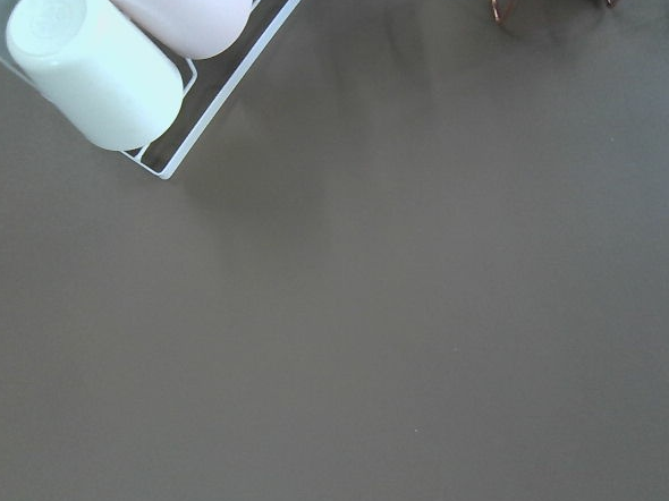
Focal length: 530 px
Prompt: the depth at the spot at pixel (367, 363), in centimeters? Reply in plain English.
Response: The distance between the lens and the spot at pixel (367, 363) is 39 cm.

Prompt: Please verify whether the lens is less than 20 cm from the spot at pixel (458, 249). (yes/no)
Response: No

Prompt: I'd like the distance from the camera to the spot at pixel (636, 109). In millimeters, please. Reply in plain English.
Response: Seen from the camera, the spot at pixel (636, 109) lies at a depth of 408 mm.

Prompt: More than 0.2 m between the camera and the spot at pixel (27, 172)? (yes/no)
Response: Yes

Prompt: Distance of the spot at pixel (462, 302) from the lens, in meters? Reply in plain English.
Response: The spot at pixel (462, 302) sits 0.39 m from the camera.

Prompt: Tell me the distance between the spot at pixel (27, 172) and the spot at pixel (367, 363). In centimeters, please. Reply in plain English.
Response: The distance from the spot at pixel (27, 172) to the spot at pixel (367, 363) is 32 cm.

